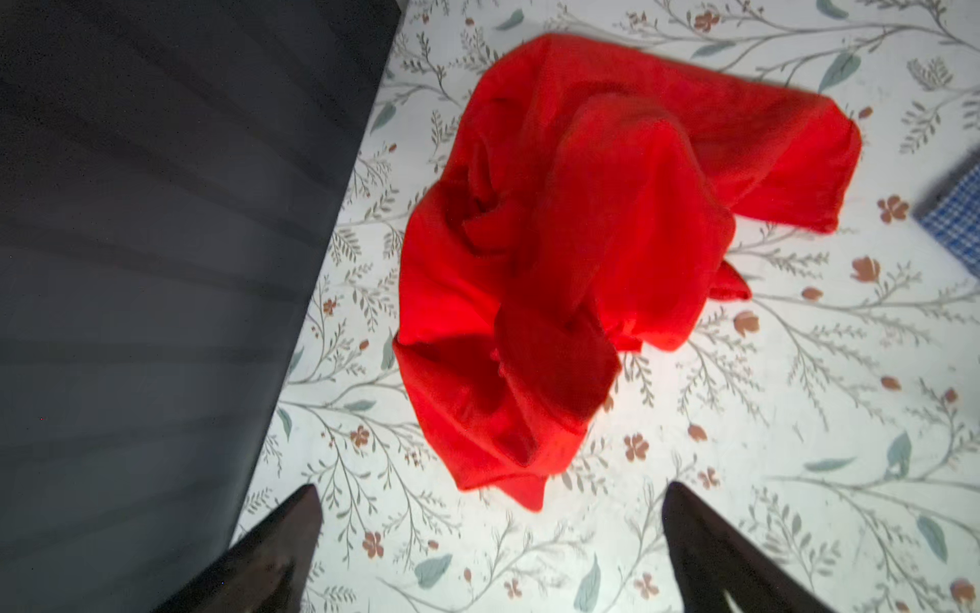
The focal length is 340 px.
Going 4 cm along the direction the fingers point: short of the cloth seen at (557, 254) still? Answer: yes
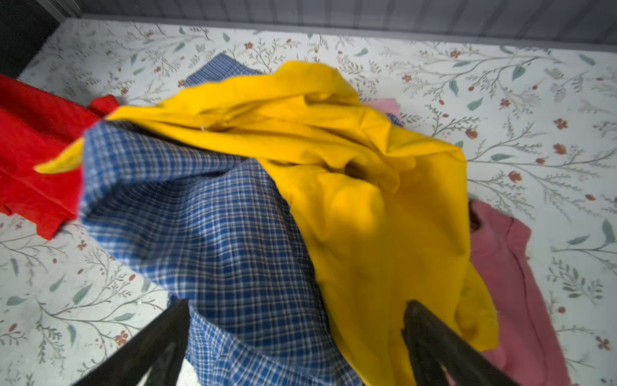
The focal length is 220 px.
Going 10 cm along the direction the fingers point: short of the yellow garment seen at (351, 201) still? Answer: no
